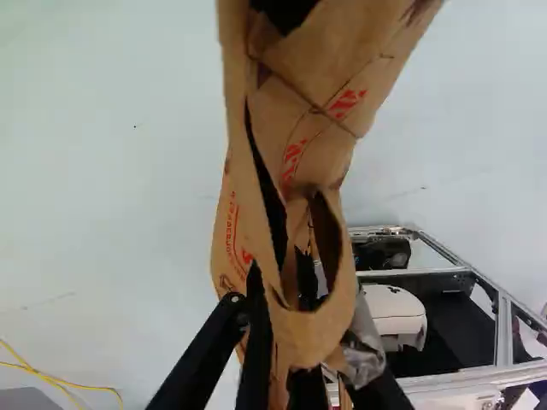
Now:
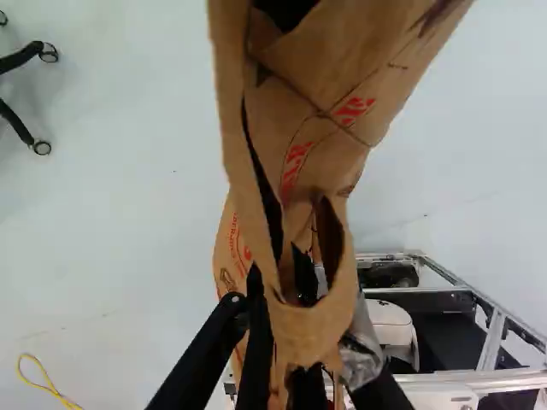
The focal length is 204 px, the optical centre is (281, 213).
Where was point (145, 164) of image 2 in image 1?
[95, 116]
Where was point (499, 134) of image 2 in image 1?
[510, 104]
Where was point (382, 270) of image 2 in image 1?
[377, 245]
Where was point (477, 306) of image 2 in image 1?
[476, 285]
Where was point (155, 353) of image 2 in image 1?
[137, 327]
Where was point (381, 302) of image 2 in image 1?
[391, 289]
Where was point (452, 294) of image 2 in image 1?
[455, 275]
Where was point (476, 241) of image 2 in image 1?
[465, 214]
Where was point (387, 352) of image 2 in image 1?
[399, 341]
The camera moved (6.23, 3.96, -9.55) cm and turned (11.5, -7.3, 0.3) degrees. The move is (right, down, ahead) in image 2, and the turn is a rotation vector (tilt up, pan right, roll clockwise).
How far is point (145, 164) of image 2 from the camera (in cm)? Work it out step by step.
Same point in image 1: (95, 116)
Lens distortion: small
Corrected for the turn = (95, 116) rotated by (-11.5, 7.3, -0.3) degrees = (147, 170)
Shift in y = 170 - 164 = 6 px, too small to triangulate
Depth by eye ~ 86.6 cm
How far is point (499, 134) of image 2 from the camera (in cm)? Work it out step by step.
Same point in image 1: (510, 104)
Lens distortion: too large to triangulate
Depth by eye ~ 69.0 cm
